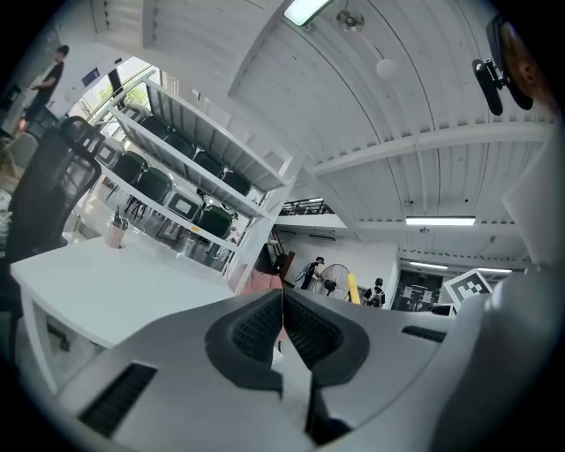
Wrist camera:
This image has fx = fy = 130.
Operator: Relative to the camera, is the point at (340, 240) farther off than the point at (385, 268)? Answer in JSON.
Robot: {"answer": true}
Operator: Relative to the camera, is the point at (397, 176) farther off than the point at (374, 187)? Answer in JSON.
Robot: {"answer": false}
Operator: Relative to the camera, is the point at (209, 207) farther off than the point at (242, 259)? Answer in JSON.
Robot: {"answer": false}
Operator: What's the z-distance of the point at (240, 258) from the camera? Answer in metres. Answer in JSON.
Robot: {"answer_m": 1.71}
Operator: If I drew a straight line from the point at (397, 176) to the point at (340, 240), how long would it be? Answer in metres. Answer in JSON.
Robot: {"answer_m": 3.60}
Operator: How far would I have to move to get from the point at (242, 259) to the point at (385, 268) in a straight line? Answer in metres. Answer in JSON.
Robot: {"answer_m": 4.24}
